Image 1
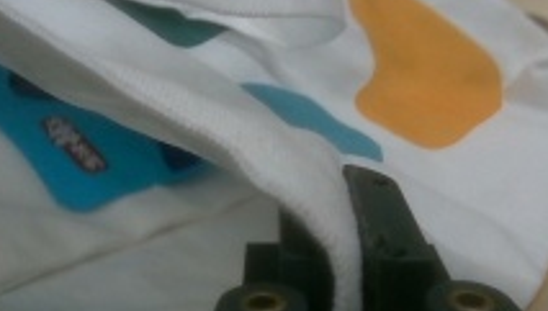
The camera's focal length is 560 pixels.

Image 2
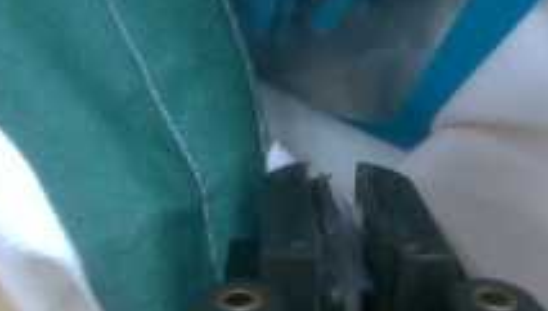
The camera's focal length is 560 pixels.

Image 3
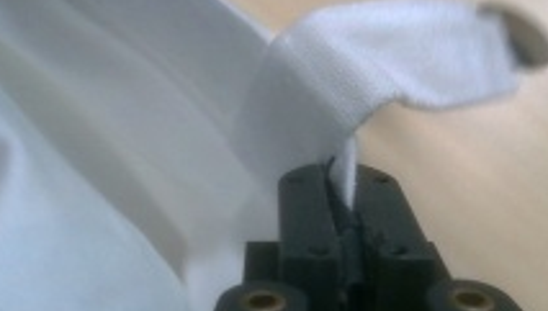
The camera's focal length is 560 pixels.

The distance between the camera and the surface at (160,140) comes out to 17.2cm.
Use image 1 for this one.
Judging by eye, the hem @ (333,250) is 8.6cm from the camera.
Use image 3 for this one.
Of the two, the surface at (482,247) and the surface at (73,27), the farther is the surface at (482,247).
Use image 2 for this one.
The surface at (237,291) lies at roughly 7.0cm from the camera.
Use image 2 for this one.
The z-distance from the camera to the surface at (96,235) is 9.5cm.
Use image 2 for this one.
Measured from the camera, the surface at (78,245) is 9.7cm away.
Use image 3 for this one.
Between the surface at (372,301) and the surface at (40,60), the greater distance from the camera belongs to the surface at (40,60).
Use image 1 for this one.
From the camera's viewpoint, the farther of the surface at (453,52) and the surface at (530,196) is the surface at (453,52).
